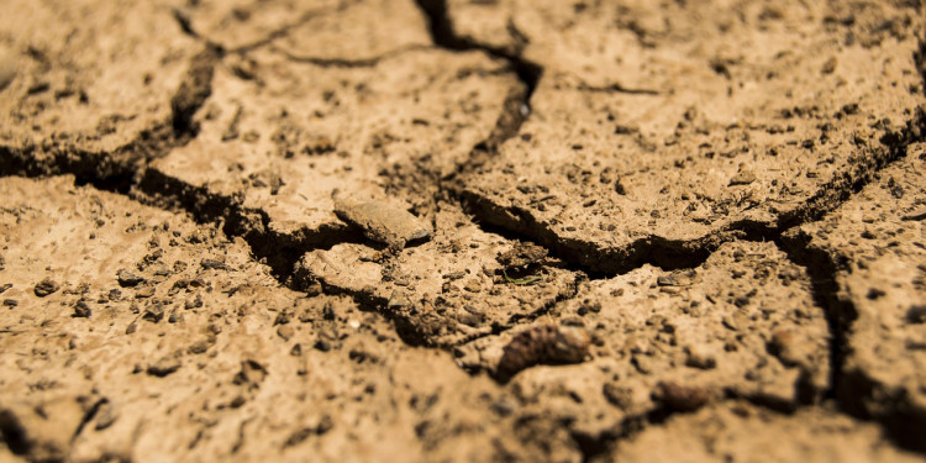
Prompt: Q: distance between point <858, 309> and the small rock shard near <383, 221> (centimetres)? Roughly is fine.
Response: 13 centimetres.

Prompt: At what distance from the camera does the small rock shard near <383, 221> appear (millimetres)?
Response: 233 millimetres.

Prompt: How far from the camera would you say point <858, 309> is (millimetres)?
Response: 190 millimetres.

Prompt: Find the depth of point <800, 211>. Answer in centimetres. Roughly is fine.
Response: 22 centimetres.

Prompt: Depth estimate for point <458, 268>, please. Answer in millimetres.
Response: 223 millimetres.

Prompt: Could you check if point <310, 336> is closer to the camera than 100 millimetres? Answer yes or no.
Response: No.

